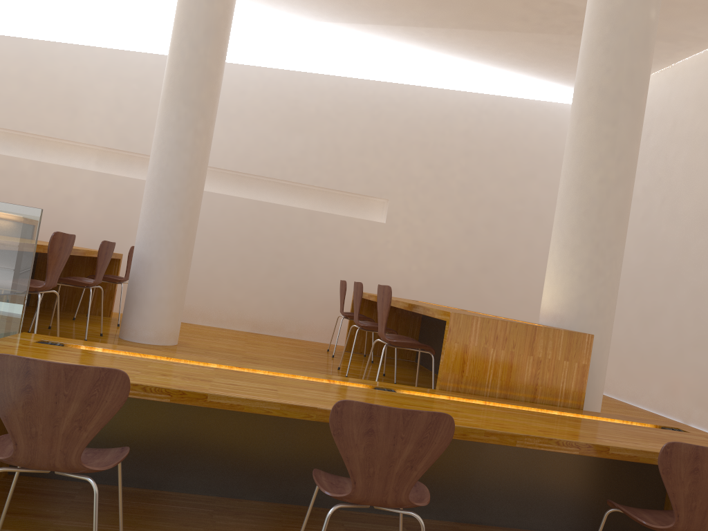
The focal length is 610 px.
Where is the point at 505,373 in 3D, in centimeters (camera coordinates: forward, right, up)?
(302, 74, -53)

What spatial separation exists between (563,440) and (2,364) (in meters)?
1.85

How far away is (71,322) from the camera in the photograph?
495 centimetres

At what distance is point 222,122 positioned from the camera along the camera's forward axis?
6.41 meters

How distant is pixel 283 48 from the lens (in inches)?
261

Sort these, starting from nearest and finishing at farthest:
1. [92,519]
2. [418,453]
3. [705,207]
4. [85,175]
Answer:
[418,453] < [92,519] < [705,207] < [85,175]

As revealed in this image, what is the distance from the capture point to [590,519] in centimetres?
302

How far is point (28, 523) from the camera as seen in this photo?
7.24ft

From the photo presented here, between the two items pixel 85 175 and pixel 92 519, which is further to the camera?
pixel 85 175

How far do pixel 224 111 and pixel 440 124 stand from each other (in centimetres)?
234

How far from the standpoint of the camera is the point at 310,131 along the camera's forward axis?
6545 millimetres

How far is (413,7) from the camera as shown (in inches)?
218

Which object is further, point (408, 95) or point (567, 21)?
point (408, 95)

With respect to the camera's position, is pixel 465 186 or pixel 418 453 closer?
pixel 418 453

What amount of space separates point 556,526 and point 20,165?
5.78 m

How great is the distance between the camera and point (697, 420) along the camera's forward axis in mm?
4720

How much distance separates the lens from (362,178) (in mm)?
6627

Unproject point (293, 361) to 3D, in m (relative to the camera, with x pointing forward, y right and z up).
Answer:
(4.75, -0.47, -0.75)

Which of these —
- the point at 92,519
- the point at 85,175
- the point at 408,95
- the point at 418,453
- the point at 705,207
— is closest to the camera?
the point at 418,453

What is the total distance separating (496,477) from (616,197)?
1762mm

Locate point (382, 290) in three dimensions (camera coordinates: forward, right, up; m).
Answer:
(3.55, 0.16, -0.14)

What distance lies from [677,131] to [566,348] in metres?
3.49

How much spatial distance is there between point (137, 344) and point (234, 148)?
9.04 ft
